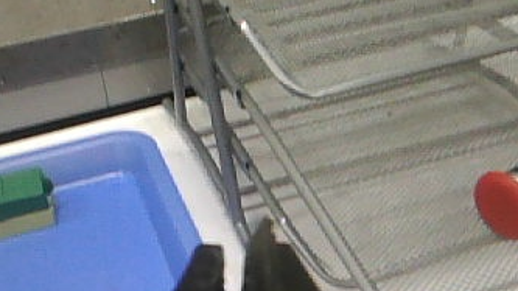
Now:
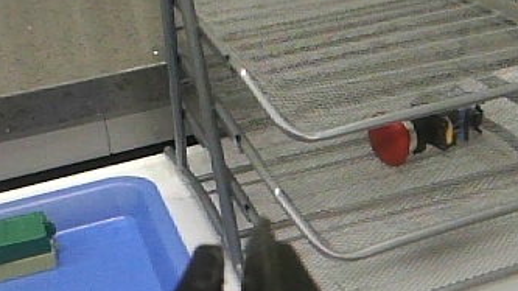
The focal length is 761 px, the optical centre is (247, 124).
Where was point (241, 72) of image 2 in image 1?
[242, 24]
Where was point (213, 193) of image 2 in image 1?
[213, 148]
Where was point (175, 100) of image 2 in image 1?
[172, 50]
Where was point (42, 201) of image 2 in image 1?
[40, 156]
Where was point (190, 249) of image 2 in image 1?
[190, 205]
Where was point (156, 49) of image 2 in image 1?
out of view
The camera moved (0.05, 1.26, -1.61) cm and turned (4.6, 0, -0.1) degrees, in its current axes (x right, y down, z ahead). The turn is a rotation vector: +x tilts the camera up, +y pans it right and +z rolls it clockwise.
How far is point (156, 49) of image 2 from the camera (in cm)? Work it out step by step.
Match in image 1: out of view, so can't triangulate
Depth ≈ 76.5 cm
